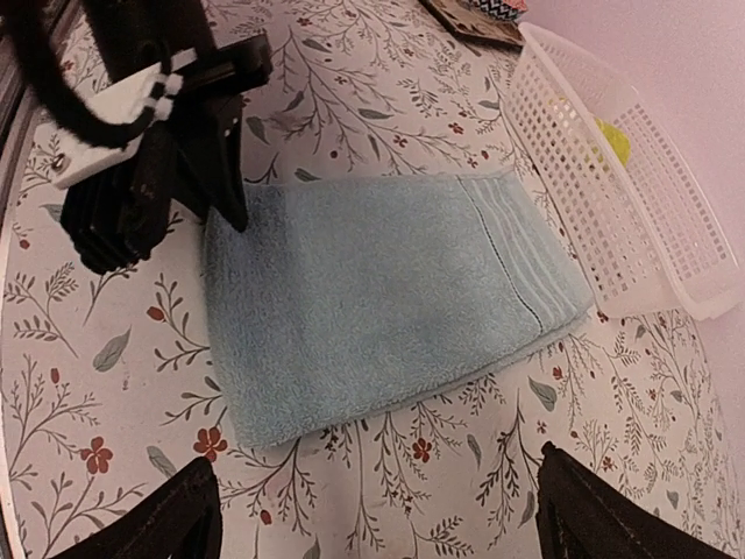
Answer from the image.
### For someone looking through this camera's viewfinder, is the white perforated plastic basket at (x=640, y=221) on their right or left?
right

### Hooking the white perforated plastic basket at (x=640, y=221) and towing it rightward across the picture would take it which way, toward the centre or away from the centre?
away from the centre

